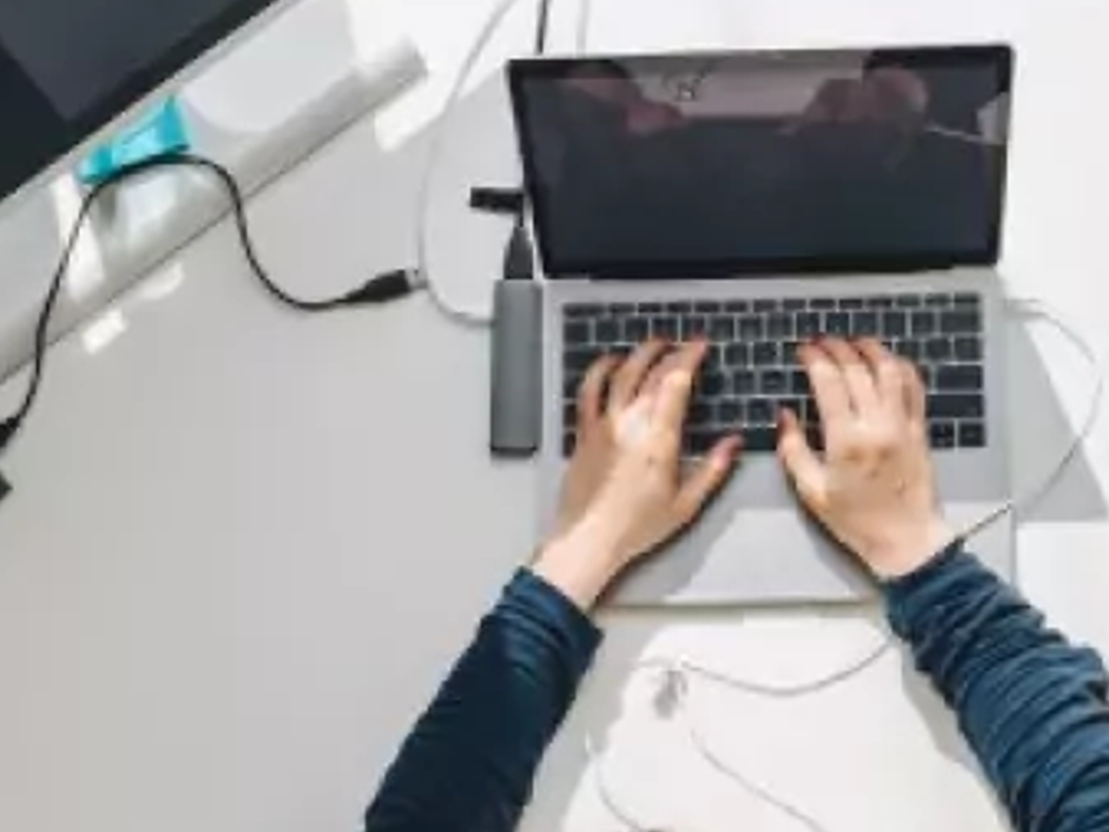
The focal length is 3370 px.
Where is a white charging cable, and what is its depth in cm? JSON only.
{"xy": [850, 669], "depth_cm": 200.6}
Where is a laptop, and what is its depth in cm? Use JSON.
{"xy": [774, 271], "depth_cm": 204.1}
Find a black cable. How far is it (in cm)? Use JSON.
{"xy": [248, 251], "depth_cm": 207.3}
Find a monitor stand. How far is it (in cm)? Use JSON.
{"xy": [195, 198], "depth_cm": 207.2}
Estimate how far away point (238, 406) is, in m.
2.05
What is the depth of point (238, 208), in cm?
207.6
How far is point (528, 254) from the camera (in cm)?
205.5
